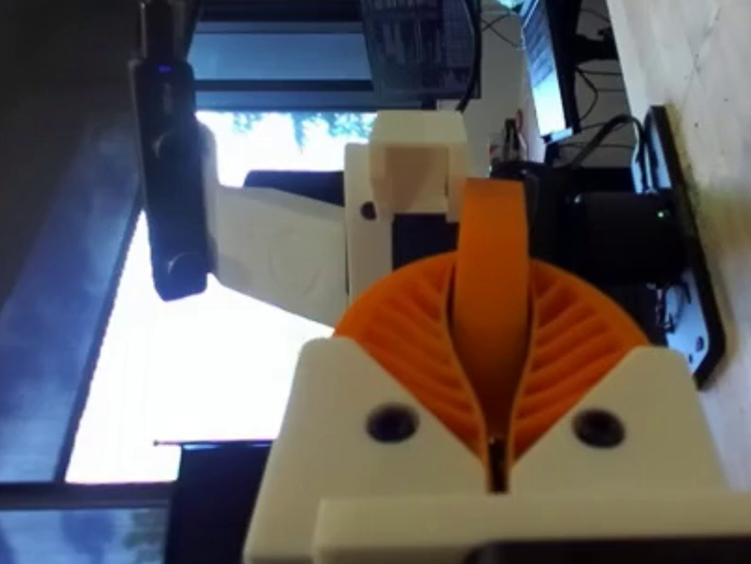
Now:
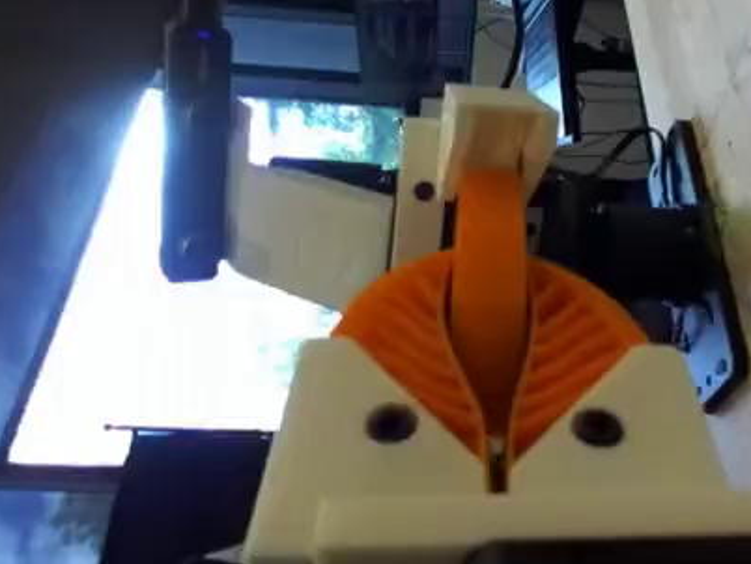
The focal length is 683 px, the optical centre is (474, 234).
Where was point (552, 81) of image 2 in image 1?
[550, 75]
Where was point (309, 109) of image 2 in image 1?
[332, 119]
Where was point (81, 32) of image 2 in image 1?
[104, 64]
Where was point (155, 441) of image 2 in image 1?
[202, 455]
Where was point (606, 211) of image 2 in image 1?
[583, 201]
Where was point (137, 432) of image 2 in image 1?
[184, 446]
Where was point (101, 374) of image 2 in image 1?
[148, 392]
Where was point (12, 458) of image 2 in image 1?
[69, 479]
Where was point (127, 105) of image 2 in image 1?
hidden
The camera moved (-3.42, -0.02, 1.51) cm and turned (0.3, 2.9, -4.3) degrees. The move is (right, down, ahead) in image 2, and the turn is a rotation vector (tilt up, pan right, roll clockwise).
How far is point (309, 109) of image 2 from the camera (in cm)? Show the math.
In image 1: (332, 119)
Lens distortion: small
With the camera's turn undone = (332, 119) rotated by (-0.3, -2.9, 4.3) degrees = (305, 110)
Disparity in x = 305 - 309 = -4 px, too small to triangulate
Depth ≈ 269.7 cm
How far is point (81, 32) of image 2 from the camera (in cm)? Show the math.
In image 1: (104, 64)
Lens distortion: small
With the camera's turn undone = (104, 64) rotated by (-0.3, -2.9, 4.3) degrees = (73, 34)
Disparity in x = 73 - 81 = -8 px, too small to triangulate
Depth ≈ 257.0 cm
